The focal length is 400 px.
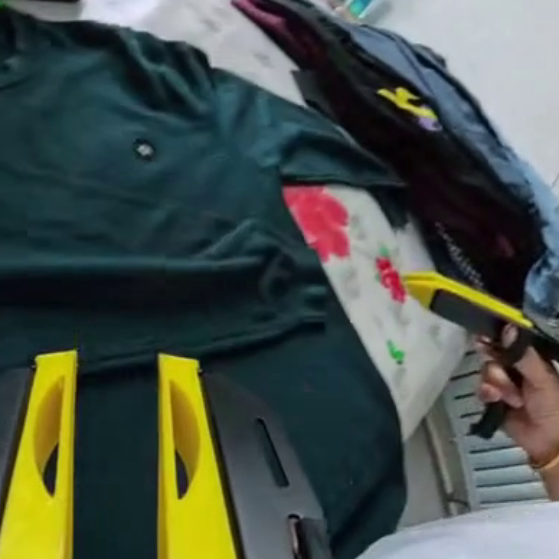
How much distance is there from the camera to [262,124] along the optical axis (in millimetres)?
698

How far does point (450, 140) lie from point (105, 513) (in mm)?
1067

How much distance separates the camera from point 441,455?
3.029 meters

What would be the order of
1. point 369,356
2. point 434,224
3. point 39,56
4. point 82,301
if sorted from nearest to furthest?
1. point 82,301
2. point 39,56
3. point 369,356
4. point 434,224

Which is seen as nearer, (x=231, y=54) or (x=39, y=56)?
(x=39, y=56)

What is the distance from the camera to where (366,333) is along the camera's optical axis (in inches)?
25.90

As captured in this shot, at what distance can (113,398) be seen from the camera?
305 millimetres

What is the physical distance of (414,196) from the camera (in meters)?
1.054

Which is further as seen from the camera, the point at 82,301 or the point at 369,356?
the point at 369,356

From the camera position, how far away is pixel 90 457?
10.60 inches

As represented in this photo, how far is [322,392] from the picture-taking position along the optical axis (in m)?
0.504

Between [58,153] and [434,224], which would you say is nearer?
[58,153]

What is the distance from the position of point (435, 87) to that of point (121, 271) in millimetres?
1057

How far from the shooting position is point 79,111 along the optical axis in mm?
417

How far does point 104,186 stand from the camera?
39.1cm

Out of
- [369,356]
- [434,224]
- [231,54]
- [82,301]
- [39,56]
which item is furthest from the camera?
[434,224]

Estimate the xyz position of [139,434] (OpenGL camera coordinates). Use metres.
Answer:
(-0.113, -0.130, -0.309)

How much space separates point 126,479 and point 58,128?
365 mm

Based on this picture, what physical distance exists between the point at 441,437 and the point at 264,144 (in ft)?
10.014

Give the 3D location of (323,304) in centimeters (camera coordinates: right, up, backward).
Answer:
(6.0, -3.2, -56.5)

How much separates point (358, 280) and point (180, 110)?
38.4 cm

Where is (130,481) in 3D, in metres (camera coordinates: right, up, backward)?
(-0.113, -0.163, -0.285)

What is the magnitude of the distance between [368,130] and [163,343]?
2.762ft
